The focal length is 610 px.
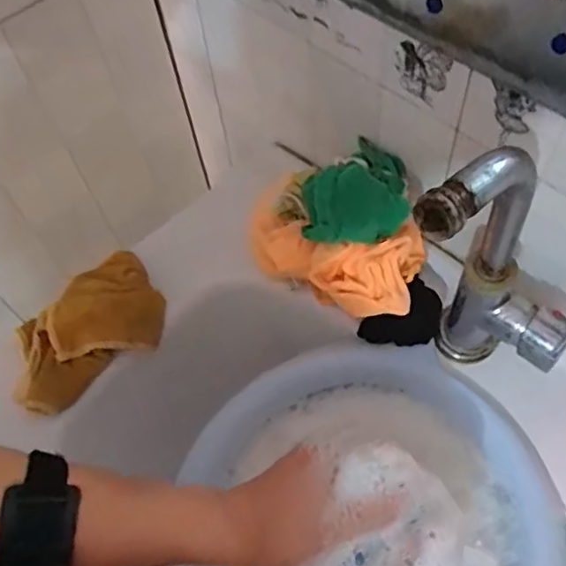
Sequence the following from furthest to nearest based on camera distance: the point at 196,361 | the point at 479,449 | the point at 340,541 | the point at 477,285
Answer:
the point at 196,361, the point at 479,449, the point at 477,285, the point at 340,541

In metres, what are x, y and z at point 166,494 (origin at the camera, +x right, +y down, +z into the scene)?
(-0.065, 0.121, 0.353)

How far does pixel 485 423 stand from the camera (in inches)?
19.23

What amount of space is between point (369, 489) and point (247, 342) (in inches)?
9.14

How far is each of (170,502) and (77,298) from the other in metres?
0.254

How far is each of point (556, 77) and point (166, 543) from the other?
0.358 m

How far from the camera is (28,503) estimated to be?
32.6 centimetres

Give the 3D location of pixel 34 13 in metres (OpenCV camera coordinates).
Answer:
(-0.217, -0.238, 0.565)

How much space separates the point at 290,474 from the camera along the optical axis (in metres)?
0.360

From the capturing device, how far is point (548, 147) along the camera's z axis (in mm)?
401

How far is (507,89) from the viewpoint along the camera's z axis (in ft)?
1.289

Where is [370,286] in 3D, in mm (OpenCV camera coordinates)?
(71, 3, 482)

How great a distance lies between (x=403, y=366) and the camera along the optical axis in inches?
20.34

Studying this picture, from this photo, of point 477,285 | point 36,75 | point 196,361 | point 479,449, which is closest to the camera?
point 477,285

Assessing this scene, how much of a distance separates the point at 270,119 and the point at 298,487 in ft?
1.337

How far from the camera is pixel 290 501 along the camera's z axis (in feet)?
1.145

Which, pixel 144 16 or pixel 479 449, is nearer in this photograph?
pixel 479 449

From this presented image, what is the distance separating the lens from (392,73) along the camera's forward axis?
465mm

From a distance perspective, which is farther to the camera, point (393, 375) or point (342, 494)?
point (393, 375)

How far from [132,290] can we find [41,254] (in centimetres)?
22.1

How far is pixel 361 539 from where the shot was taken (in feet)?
1.104

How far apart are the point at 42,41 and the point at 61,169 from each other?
127mm

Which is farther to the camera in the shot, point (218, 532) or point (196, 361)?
point (196, 361)
